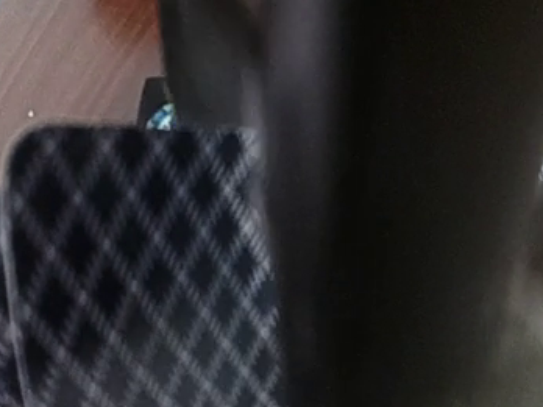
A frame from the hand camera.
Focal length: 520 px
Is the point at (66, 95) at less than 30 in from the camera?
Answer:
Yep.
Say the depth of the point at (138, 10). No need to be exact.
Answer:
About 32 cm from the camera.
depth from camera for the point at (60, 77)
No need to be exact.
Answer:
33 cm.
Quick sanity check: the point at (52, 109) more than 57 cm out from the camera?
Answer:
Nope.
